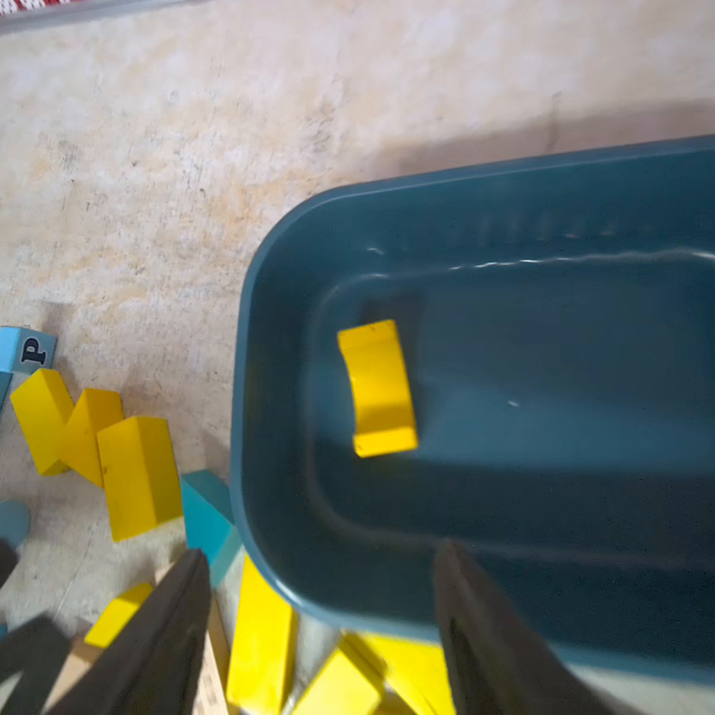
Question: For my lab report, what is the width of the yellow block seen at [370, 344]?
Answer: My estimate is 2.6 centimeters.

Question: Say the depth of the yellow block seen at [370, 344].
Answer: Estimated at 19.1 centimeters.

